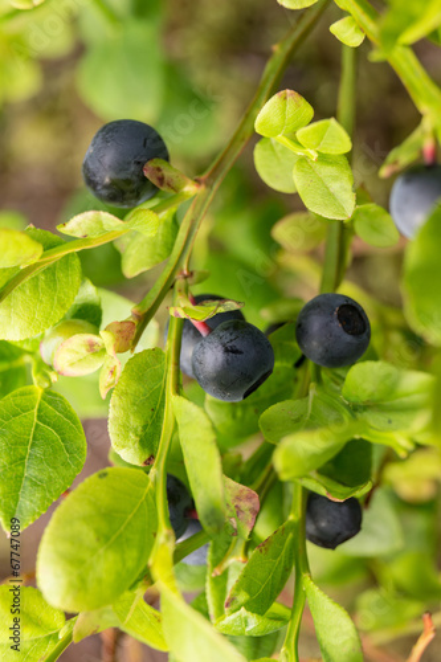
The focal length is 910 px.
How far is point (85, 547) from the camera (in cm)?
6.9
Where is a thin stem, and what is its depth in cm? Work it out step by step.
Location: (337, 227)
Endpoints: (331, 290), (350, 49)
Size in pixels = √((350 − 331)² + (290 − 49)²) = 242 px
Real size ≈ 2.6 cm
Distance from the camera = focal length × real size / size in pixels = 910 × 2.6 / 242 = 9.8 cm
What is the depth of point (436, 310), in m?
0.06
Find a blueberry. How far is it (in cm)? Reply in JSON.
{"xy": [122, 162], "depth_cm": 8.8}
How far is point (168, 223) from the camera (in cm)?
9.0
